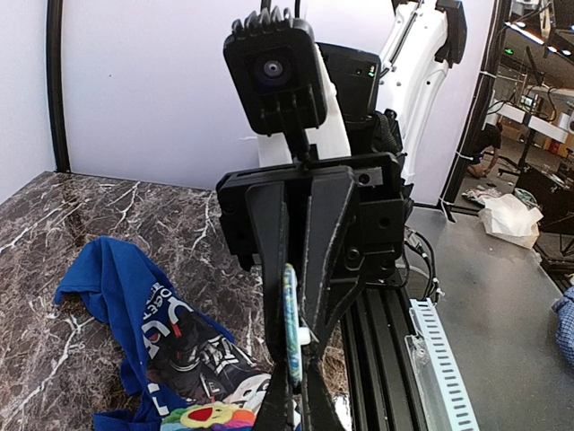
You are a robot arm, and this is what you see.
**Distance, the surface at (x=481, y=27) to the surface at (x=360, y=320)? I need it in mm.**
644 millimetres

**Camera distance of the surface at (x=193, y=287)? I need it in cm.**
40.6 centimetres

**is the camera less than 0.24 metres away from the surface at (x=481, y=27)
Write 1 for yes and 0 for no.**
0

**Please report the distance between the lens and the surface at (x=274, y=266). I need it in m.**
0.116 metres

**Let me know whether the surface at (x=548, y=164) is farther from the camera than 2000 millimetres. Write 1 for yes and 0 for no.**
1

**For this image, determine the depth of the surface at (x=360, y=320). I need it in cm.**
39.2 centimetres

